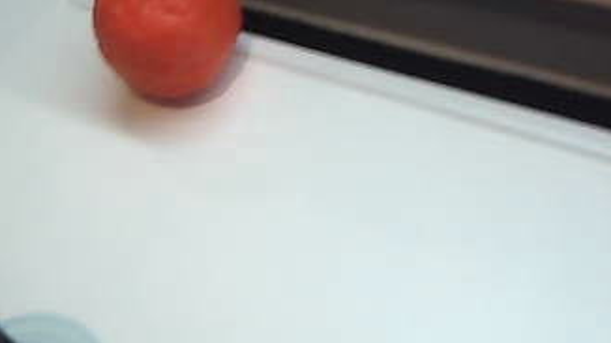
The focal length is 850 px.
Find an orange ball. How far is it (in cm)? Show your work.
Location: (165, 4)
Edge pixels: (94, 20), (240, 20)
Apparent span = 240 − 94 = 146 px
Actual span ≈ 7.2 cm
Depth = focal length × actual span ÷ apparent span = 850 × 7.2 ÷ 146 = 41.9 cm
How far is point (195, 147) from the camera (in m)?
0.44
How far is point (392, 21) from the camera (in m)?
0.44
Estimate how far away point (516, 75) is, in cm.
40.1
